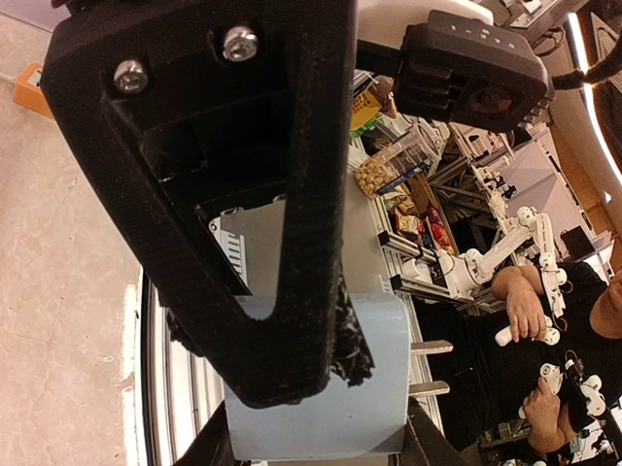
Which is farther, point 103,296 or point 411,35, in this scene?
point 103,296

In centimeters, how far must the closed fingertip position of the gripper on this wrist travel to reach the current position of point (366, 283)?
57.2

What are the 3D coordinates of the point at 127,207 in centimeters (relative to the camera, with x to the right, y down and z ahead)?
(-3.2, -0.5, 5.4)

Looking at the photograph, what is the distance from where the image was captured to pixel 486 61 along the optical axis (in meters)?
0.082

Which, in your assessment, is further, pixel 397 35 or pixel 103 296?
pixel 103 296

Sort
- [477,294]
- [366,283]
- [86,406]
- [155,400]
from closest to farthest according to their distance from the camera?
[86,406], [155,400], [366,283], [477,294]

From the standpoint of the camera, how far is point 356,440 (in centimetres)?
7.3

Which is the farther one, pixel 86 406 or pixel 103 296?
pixel 103 296

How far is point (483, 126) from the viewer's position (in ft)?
0.353

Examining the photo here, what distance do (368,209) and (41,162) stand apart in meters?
0.685

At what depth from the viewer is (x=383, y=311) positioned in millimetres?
71

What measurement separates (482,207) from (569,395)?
2.741 meters

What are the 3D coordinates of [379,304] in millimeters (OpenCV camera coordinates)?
(15, 15, 72)

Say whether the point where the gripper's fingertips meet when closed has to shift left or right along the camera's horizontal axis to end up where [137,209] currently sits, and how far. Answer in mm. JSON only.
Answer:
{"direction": "left", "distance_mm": 32}

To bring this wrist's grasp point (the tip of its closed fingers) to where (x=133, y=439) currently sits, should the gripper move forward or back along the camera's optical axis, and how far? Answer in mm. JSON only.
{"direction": "forward", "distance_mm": 157}

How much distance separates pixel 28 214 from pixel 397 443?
0.375 metres

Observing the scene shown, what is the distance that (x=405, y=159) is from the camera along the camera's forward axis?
31.05 inches

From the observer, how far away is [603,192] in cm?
275.7

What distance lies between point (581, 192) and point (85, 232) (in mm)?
4143

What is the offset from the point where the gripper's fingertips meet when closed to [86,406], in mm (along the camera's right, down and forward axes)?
(-205, 105, 141)

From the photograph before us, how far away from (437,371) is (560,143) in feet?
11.787

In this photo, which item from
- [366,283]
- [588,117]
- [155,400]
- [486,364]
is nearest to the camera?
[155,400]

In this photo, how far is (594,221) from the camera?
2822 mm

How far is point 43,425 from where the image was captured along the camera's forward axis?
19.7 centimetres

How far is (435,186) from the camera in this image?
346.8cm

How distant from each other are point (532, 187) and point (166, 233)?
142.40 inches

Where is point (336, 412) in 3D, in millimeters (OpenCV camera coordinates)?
(6, 41, 72)
